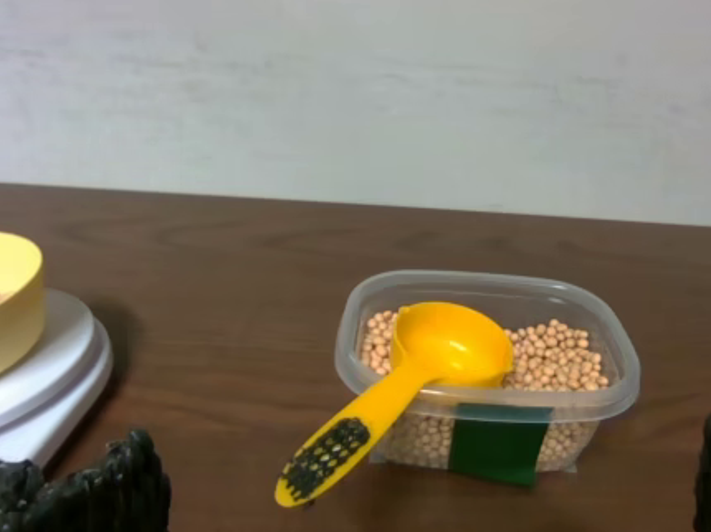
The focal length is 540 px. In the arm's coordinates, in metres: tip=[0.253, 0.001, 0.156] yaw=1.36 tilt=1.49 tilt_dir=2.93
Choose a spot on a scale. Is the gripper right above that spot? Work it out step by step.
Scale: pixel (5, 420)
Spot straight below the gripper: below the picture
Error right in the picture ≈ -0.203 m
Error up in the picture ≈ 0.137 m
Picture right, in the arm's axes = (cos(yaw), sin(yaw)) = (cos(1.36), sin(1.36)) = (0.209, 0.978)
Picture up, in the arm's axes = (-sin(yaw), cos(yaw)) = (-0.978, 0.209)
Move = error right * picture right + error up * picture up = -0.203 * (0.209, 0.978) + 0.137 * (-0.978, 0.209) = (-0.176, -0.170) m
Goal = tip + move = (0.253, 0.001) + (-0.176, -0.170) = (0.077, -0.169) m
Length of the move = sqrt((-0.176)^2 + (-0.170)^2) = 0.245 m
Lined up (within 0.02 m)? 0.245 >= 0.02, so no
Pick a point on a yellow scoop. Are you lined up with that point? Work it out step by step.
Yellow scoop: pixel (450, 346)
Spot straight below the gripper: below the picture
Error right in the picture ≈ 0.022 m
Error up in the picture ≈ 0.173 m
Picture right, in the arm's axes = (cos(yaw), sin(yaw)) = (cos(1.36), sin(1.36)) = (0.209, 0.978)
Picture up, in the arm's axes = (-sin(yaw), cos(yaw)) = (-0.978, 0.209)
Move = error right * picture right + error up * picture up = 0.022 * (0.209, 0.978) + 0.173 * (-0.978, 0.209) = (-0.165, 0.058) m
Goal = tip + move = (0.253, 0.001) + (-0.165, 0.058) = (0.088, 0.059) m
Length of the move = sqrt((-0.165)^2 + 0.058^2) = 0.175 m
Lined up (within 0.02 m)? 0.175 >= 0.02, so no
